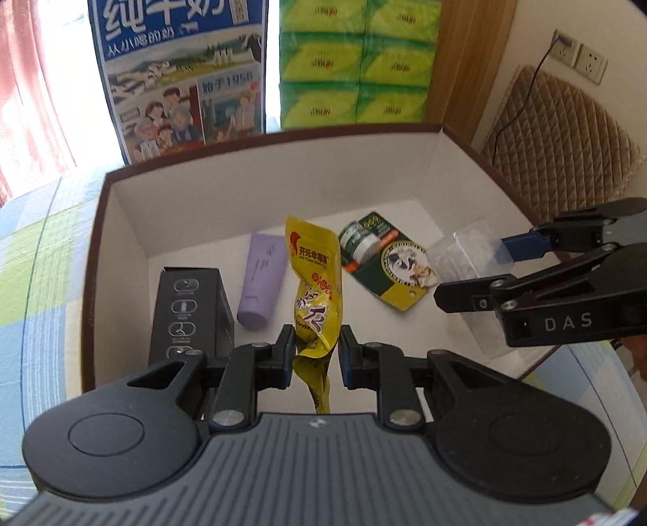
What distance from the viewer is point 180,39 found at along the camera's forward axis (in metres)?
0.253

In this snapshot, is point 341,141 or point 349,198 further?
point 349,198

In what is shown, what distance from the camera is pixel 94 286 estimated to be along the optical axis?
0.147 meters

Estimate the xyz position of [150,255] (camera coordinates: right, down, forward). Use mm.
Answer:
(-178, -2, 286)

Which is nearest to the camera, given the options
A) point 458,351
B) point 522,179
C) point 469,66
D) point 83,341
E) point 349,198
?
point 83,341

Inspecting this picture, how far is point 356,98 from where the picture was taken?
17.54 inches

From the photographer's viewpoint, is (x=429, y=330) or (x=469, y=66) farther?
(x=469, y=66)

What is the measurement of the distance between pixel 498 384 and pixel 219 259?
0.275 meters

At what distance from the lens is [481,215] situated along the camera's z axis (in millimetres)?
277

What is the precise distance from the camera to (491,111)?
748mm

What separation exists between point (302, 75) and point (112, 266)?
37.9 cm

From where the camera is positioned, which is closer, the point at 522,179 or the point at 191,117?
the point at 191,117

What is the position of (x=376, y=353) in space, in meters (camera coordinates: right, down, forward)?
(0.020, 0.033, 0.099)

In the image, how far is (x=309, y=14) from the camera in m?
0.325

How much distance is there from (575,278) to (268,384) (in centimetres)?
12.7

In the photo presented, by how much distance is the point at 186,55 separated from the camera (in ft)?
0.901

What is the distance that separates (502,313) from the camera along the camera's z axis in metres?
0.105

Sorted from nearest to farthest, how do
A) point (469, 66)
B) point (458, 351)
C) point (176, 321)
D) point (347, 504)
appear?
point (347, 504)
point (176, 321)
point (458, 351)
point (469, 66)

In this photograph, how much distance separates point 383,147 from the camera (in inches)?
11.43

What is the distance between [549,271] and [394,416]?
101 mm

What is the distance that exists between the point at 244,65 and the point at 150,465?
0.425m

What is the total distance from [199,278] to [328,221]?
18.4 cm

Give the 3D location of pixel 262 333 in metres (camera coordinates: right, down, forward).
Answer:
(-0.048, 0.066, 0.253)
